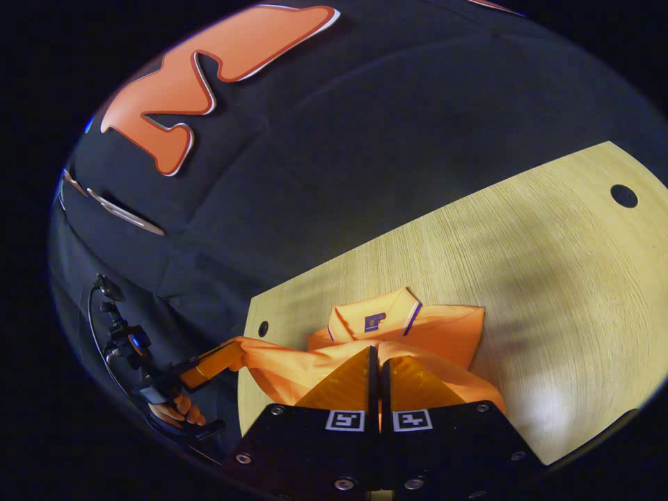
I want the one farther from the camera, the point at (515, 124) or the point at (266, 325).
The point at (266, 325) sits farther back.

ok so the point at (496, 238) and the point at (317, 211), which one is further away from the camera in this shot
It would be the point at (317, 211).

If I'm looking through this camera, how far away is the point at (313, 98)? (Unit: cm)
Depth: 19.2 centimetres.

What distance separates the point at (415, 293) from the camera? (Unit: cm)
About 30.4 centimetres.

If I'm looking through this camera, how far away is the point at (288, 182)? (Unit: cm)
It's 30.1 centimetres away.

I want to know how far the point at (515, 124) is from the point at (317, 211). (Unit: cm)
35.2 centimetres

